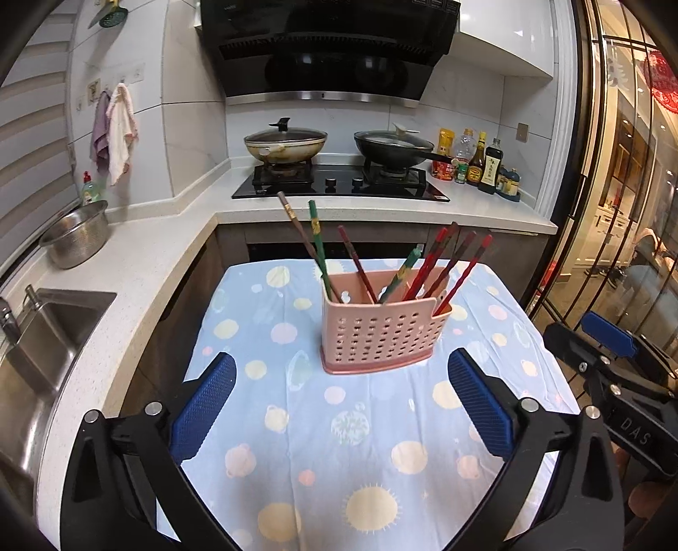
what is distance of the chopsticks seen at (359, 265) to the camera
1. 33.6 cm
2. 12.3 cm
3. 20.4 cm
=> 1
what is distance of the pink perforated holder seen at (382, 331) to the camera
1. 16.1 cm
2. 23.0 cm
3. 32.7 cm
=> 3
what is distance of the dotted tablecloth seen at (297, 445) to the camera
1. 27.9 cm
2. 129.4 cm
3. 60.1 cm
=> 1
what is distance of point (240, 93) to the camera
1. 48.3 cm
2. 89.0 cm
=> 2
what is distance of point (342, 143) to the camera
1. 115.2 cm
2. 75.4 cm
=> 1
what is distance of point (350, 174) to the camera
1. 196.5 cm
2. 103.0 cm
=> 2
